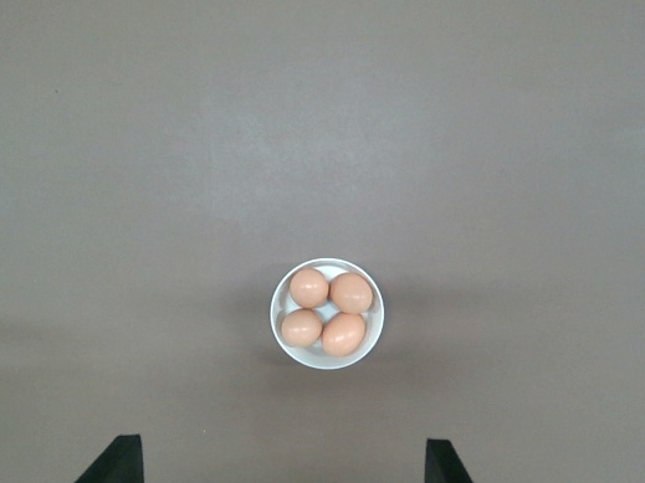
The distance separating the top egg near (307, 284) from the fingertips is 34 cm.
Ignoring sideways offset, the white bowl near (312, 358) is ahead of the fingertips along the approach axis by 35 cm.
